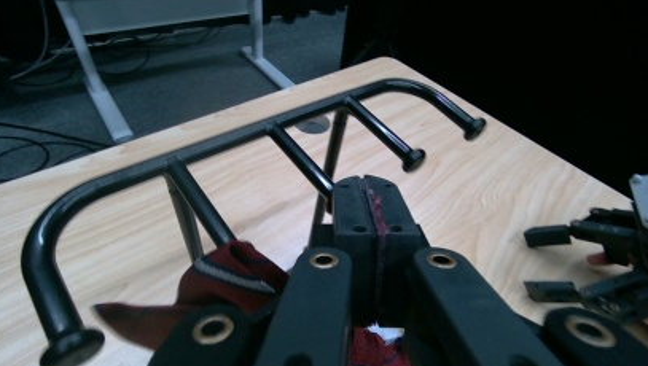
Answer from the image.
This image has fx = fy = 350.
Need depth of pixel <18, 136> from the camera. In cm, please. 129.0cm from the camera.
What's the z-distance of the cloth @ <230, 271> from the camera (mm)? About 89mm from the camera.
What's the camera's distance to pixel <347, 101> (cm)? Roughly 17.1cm.
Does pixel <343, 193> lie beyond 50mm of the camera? Yes
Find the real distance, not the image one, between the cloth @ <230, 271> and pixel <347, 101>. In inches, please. Roughly 4.3in in a straight line.
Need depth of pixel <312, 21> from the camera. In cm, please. Maybe 227.0cm.
